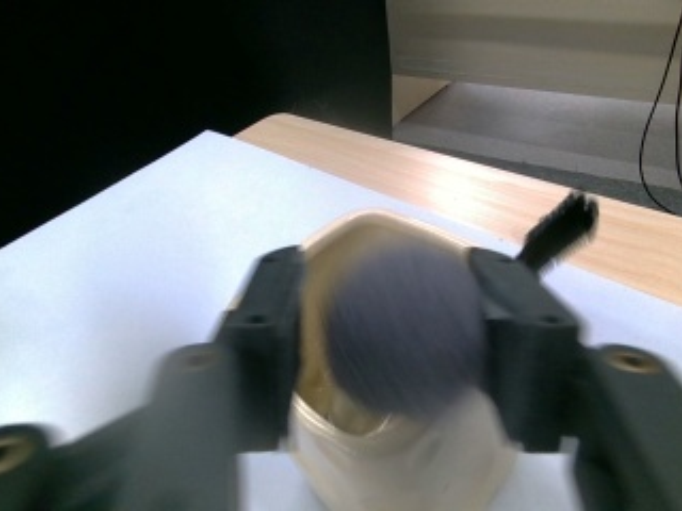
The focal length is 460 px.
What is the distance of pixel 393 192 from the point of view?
0.41 meters

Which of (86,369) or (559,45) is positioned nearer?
(86,369)

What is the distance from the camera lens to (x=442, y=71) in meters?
1.45

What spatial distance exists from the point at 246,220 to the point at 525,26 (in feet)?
3.85

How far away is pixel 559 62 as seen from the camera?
123.9cm

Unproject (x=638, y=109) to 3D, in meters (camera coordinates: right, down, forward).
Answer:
(0.964, -0.474, 1.486)

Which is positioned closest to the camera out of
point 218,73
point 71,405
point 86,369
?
point 71,405

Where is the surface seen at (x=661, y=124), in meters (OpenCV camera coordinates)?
(0.967, -0.395, 1.381)

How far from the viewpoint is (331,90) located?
1114mm

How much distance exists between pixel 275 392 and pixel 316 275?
0.334ft

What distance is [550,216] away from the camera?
0.12 metres

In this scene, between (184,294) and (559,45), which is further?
(559,45)

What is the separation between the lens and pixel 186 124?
873 mm

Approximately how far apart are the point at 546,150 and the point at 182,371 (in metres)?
1.60

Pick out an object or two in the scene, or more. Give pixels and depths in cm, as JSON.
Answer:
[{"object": "thin black bristly brush", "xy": [561, 228], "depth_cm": 12.1}]

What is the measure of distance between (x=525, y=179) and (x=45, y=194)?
2.424 feet

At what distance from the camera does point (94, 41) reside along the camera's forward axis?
728 millimetres

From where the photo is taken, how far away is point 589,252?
31.2 centimetres
